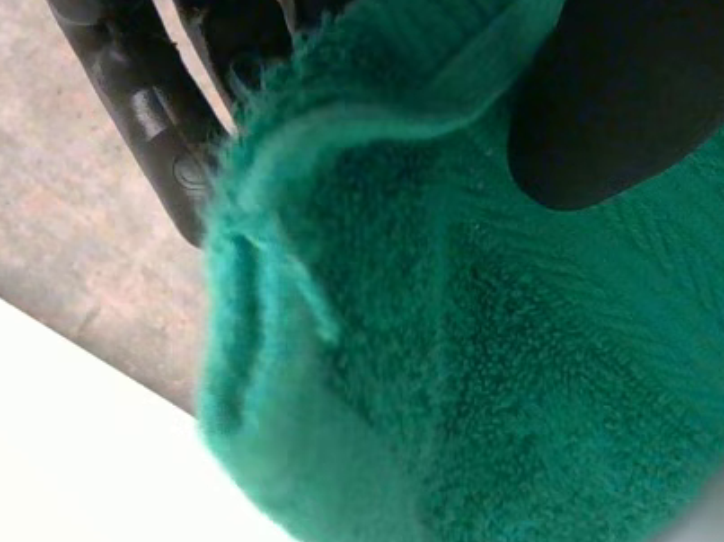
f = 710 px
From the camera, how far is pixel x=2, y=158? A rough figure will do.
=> 60 cm
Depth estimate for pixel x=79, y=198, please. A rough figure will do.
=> 62 cm
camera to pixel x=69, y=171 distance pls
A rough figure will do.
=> 61 cm
